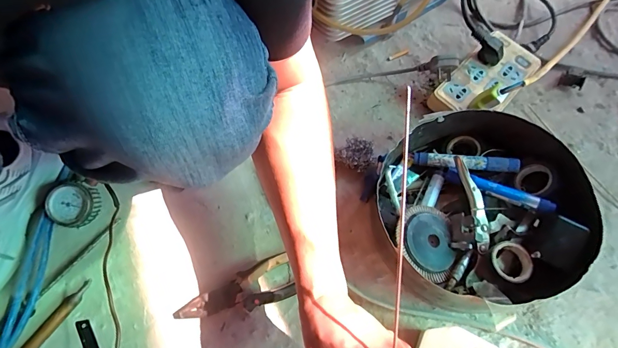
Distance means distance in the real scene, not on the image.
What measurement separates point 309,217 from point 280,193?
4.0 cm

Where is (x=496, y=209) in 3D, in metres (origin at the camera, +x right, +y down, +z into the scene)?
(0.241, 0.046, 0.458)

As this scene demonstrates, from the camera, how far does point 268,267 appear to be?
467 mm

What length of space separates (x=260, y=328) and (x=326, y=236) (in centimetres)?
18.0

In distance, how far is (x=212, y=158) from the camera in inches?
8.96

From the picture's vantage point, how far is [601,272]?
458mm

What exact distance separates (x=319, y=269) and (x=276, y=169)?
0.354 feet

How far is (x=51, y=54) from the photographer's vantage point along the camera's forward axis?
7.80 inches

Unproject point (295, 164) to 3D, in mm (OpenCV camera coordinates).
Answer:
(-14, -10, 357)

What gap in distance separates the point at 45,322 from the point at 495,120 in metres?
0.653

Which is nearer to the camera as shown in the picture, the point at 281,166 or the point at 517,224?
the point at 281,166

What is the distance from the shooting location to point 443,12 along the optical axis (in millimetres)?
671

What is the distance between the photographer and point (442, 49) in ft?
2.096

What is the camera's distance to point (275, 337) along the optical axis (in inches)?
17.51

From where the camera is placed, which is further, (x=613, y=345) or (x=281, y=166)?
(x=613, y=345)

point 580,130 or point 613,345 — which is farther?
point 580,130

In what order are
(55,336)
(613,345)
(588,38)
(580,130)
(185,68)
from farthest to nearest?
1. (588,38)
2. (580,130)
3. (55,336)
4. (613,345)
5. (185,68)

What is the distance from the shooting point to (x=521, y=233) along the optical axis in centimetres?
43.2

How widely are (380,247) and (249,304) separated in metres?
0.185

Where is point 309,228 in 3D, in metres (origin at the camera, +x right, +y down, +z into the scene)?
(0.001, 0.053, 0.348)

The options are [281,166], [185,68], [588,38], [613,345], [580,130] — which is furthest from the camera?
[588,38]

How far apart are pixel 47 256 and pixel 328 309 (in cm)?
41.7

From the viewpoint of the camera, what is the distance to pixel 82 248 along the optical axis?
520 mm
